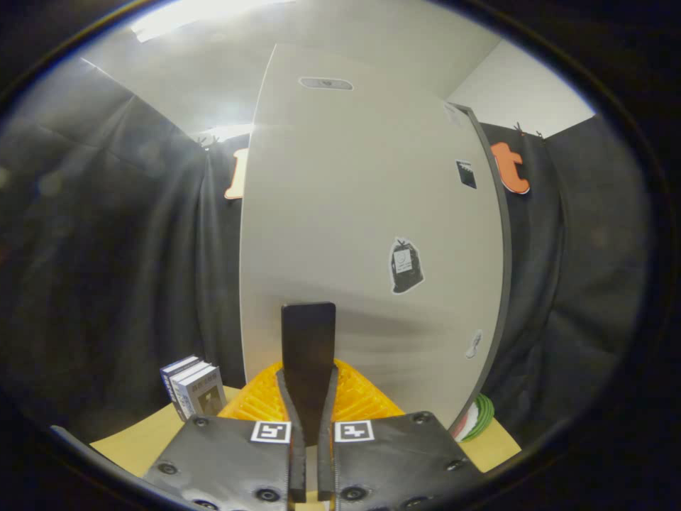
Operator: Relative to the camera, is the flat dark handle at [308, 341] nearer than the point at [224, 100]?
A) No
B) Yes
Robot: B
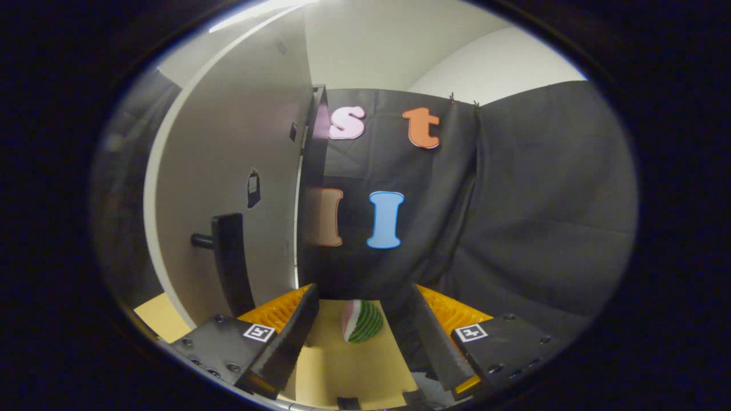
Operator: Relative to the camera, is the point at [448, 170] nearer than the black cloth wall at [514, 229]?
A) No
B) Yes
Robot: A
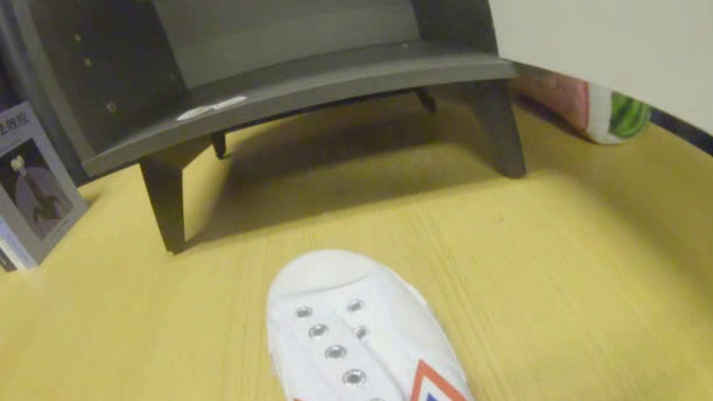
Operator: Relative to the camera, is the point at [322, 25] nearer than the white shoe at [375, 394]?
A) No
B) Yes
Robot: A
